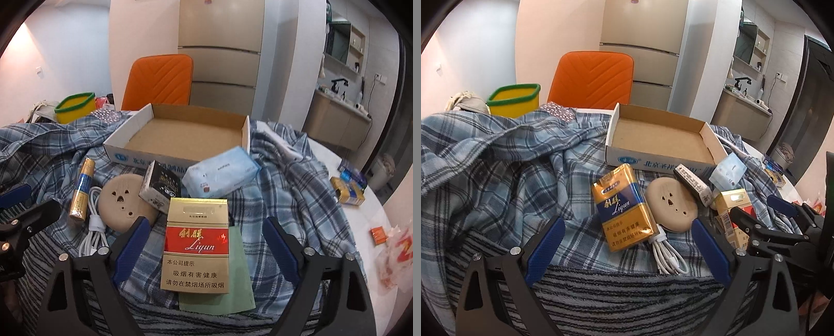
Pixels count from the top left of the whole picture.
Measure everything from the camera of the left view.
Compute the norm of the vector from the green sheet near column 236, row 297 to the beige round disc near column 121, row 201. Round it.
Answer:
about 16cm
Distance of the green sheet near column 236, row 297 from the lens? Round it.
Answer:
about 11cm
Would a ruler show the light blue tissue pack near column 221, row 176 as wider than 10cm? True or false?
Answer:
false
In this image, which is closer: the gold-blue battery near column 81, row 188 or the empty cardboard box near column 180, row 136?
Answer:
the gold-blue battery
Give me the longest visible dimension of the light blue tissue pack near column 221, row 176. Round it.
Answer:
about 8cm
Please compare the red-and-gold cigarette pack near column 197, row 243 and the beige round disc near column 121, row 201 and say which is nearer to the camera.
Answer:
the red-and-gold cigarette pack
